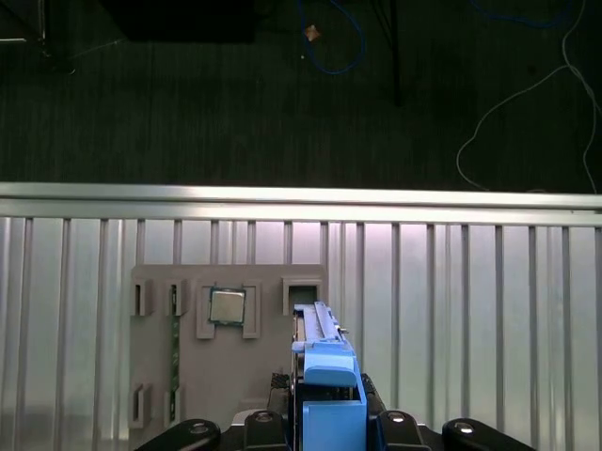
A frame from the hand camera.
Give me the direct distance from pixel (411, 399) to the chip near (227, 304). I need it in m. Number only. 0.23
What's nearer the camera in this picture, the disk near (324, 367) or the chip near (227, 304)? disk
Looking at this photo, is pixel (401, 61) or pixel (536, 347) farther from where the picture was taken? pixel (401, 61)
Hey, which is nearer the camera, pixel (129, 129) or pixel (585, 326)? pixel (585, 326)
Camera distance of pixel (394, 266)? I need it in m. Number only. 0.41
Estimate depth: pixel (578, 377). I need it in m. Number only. 0.42
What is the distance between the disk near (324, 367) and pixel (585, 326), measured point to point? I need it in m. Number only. 0.44
